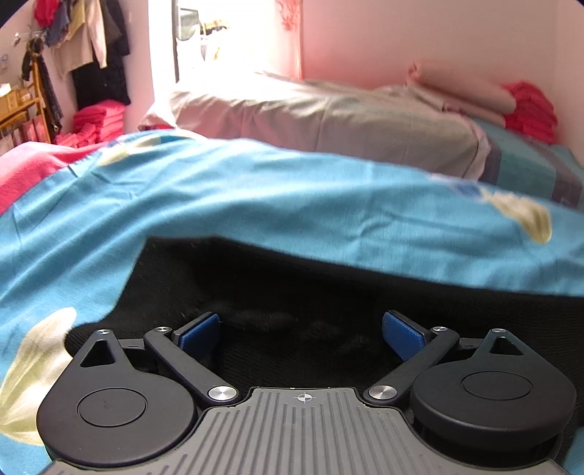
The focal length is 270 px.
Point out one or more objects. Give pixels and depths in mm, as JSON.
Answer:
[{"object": "blue flowered bedsheet", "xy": [256, 189], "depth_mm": 264}]

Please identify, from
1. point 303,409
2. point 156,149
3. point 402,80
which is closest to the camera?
point 303,409

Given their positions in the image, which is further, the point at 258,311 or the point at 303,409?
the point at 258,311

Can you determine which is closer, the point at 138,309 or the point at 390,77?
the point at 138,309

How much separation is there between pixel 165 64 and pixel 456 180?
187.3cm

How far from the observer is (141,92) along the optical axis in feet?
4.392

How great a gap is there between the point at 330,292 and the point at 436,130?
0.675 metres

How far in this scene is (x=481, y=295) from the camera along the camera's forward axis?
17.4 centimetres

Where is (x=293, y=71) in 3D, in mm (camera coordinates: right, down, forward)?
(-46, -889, 1163)

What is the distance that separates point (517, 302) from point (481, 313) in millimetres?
45

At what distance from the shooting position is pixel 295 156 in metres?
0.329

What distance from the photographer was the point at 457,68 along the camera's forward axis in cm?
82.1

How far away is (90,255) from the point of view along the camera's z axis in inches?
7.86

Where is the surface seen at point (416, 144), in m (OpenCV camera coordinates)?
(0.302, -0.273, 0.642)

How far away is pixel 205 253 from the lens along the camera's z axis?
191 mm

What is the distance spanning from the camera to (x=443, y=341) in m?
0.086

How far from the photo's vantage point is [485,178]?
0.642 m

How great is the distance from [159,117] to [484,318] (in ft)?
3.077
